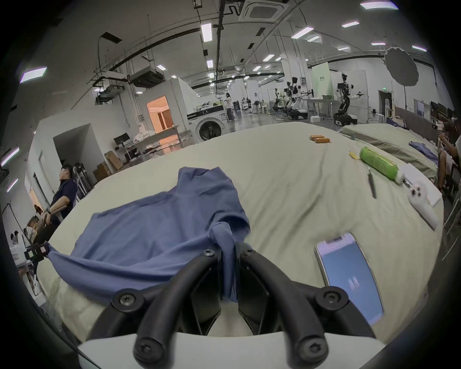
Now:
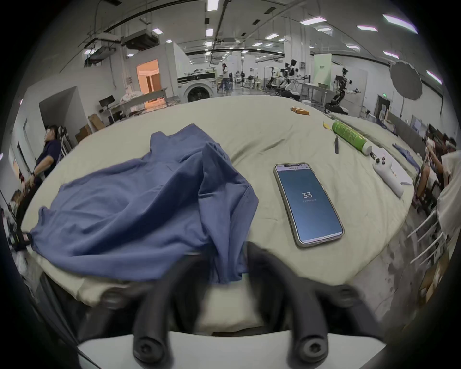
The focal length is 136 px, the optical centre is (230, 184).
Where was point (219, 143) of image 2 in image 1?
[245, 211]
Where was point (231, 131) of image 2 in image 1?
[255, 188]
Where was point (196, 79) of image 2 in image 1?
[205, 114]
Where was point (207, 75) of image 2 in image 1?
[216, 108]
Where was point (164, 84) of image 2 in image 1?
[175, 120]
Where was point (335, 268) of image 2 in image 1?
out of view
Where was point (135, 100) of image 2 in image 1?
[149, 139]
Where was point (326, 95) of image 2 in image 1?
[332, 106]
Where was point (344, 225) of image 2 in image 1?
[383, 300]
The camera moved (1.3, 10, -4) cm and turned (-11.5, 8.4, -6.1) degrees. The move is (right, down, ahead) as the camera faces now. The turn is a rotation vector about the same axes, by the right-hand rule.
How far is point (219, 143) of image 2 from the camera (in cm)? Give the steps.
Match in image 1: (245, 211)
Lens distortion: small
Corrected for the turn = (245, 211) rotated by (11.5, -8.4, 6.1) degrees = (223, 184)
Parallax in y = 184 - 143 = 41 px
Pixels from centre = 184 - 184 = 0 px
Depth = (focal length * move down - pixels from centre * move ahead) / parallax = (136 * 10 - 0 * (-4)) / 41 = (1360 - 0) / 41 = 1360 / 41 = 33.2 cm
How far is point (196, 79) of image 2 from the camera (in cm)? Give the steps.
Match in image 1: (205, 114)
Lens distortion: too large to triangulate
Estimated depth ≈ 159.0 cm
